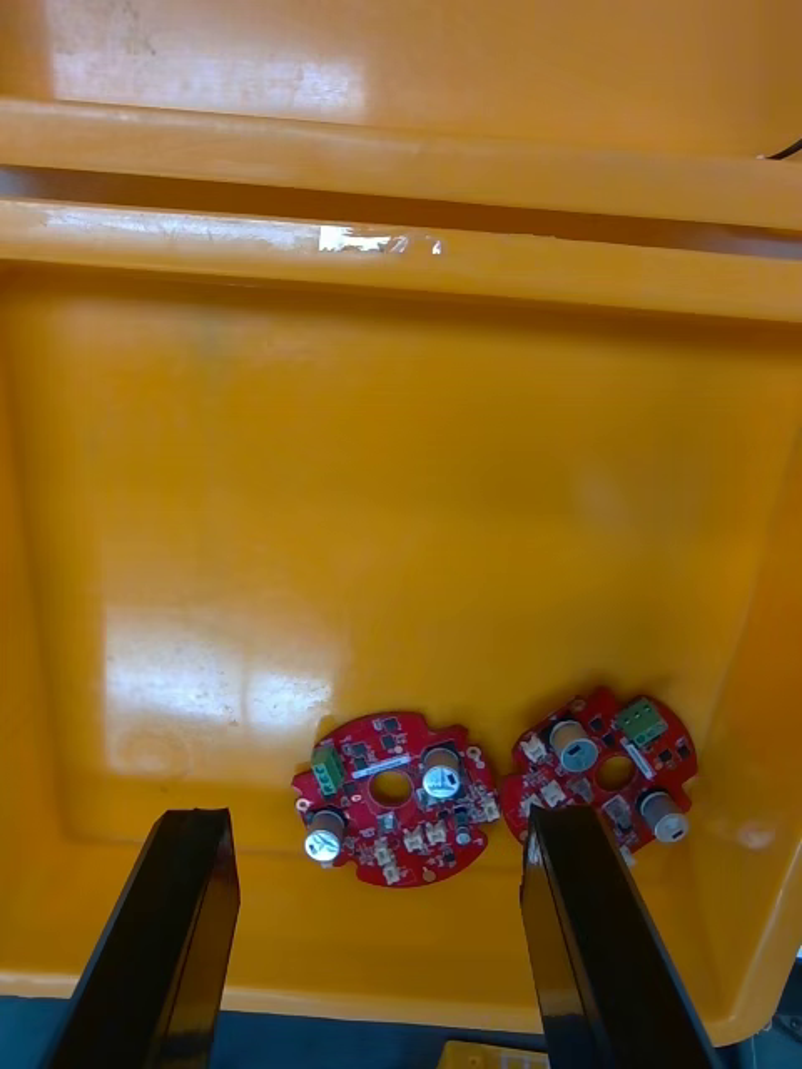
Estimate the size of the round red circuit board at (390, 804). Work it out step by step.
True span ≈ 7.8 cm
Endpoints: (341, 834), (480, 750)
Span in pixels = √((480 - 341)² + (834 - 750)²) = 162 px
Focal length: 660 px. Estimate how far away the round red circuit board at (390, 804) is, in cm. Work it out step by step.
Distance = focal length × true span / span in pixels = 660 × 7.8 / 162 = 31.8 cm
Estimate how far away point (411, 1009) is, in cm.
27.4
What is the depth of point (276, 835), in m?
0.321
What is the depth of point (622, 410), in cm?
24.3
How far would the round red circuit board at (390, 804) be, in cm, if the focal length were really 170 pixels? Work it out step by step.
Distance = focal length × true span / span in pixels = 170 × 7.8 / 162 = 8.2 cm
